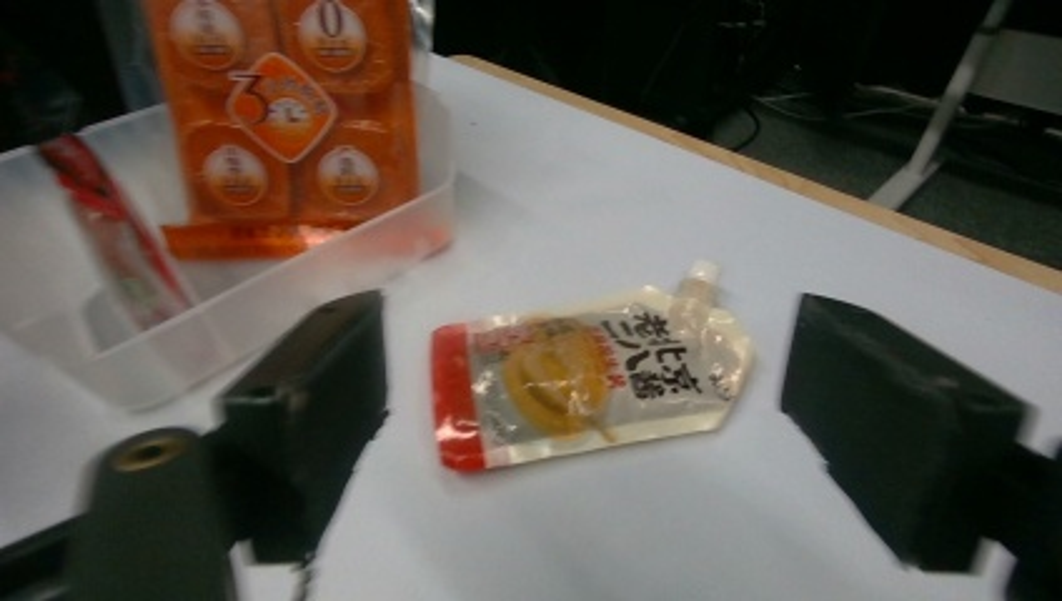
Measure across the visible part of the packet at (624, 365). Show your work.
Physical size ≈ 16.0 cm
Opposite edges: (437, 413), (746, 335)
Apparent size = sqrt((746 - 437)^2 + (413 - 335)^2) = 319 px
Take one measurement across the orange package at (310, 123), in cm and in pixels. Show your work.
Physical size ≈ 14.3 cm
Opposite edges: (177, 130), (415, 118)
Apparent size = sqrt((415 - 177)^2 + (130 - 118)^2) = 238 px
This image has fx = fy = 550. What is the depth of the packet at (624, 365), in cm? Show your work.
Distance from the camera = focal length * physical size / apparent size = 550 * 16.0 / 319 = 27.6 cm
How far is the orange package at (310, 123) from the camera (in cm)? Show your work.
Distance from the camera = focal length * physical size / apparent size = 550 * 14.3 / 238 = 33.0 cm
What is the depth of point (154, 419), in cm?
27.5
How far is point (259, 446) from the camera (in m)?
0.064
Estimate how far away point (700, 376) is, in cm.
26.5
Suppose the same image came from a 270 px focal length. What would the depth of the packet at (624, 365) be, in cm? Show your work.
Distance from the camera = focal length * physical size / apparent size = 270 * 16.0 / 319 = 13.5 cm
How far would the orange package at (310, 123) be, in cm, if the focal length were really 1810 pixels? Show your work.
Distance from the camera = focal length * physical size / apparent size = 1810 * 14.3 / 238 = 108.8 cm
